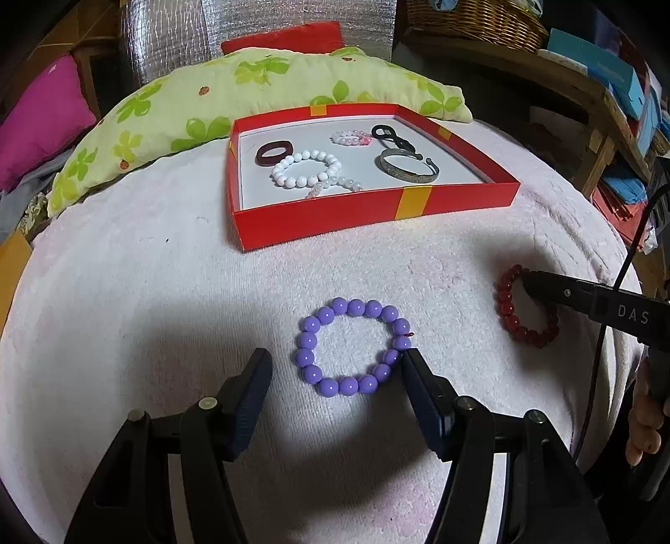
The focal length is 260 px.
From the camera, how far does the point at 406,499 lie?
0.277ft

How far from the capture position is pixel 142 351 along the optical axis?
12.1 centimetres

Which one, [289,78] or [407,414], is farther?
[289,78]

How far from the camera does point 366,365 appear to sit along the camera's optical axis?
123 millimetres

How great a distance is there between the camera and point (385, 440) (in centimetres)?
10.1

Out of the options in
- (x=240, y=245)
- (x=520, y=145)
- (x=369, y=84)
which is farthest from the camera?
(x=520, y=145)

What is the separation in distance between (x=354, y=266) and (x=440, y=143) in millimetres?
258

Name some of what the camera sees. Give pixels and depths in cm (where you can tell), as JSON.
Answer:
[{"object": "red box", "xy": [377, 214], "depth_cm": 17.6}, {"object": "purple bead bracelet", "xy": [352, 347]}, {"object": "silver bangle", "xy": [408, 170]}, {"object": "dark ring-shaped bangle", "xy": [274, 153]}, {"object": "green leaf-print pillow", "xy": [189, 101], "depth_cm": 27.2}, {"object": "pale pink towel", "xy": [126, 293], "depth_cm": 14.6}]

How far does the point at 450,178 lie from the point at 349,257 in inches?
6.32

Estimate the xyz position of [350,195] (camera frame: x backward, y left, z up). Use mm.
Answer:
(-155, -10, 58)

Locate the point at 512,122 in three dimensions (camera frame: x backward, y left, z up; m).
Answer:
(-0.617, -0.643, 0.597)

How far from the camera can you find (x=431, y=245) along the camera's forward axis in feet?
0.566

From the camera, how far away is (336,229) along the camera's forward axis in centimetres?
17.8

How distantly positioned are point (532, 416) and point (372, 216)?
6.13 inches

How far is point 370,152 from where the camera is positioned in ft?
0.836

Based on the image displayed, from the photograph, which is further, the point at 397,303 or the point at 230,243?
the point at 230,243

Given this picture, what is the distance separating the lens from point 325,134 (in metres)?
0.291

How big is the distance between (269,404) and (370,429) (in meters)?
0.049
